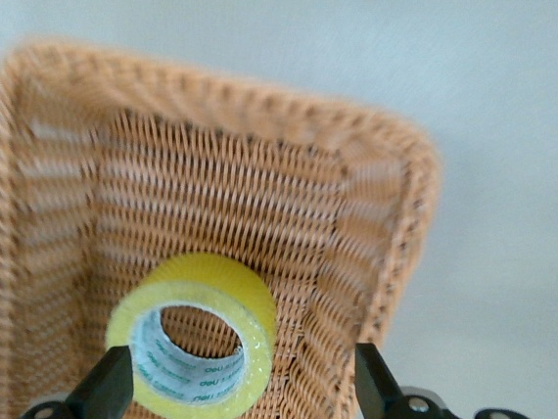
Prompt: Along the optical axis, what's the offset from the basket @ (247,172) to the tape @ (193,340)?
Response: Roughly 3.9 centimeters

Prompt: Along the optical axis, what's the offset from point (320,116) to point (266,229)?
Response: Roughly 8.0 centimeters

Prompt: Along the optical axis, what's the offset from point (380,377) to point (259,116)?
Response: Roughly 8.9 centimeters

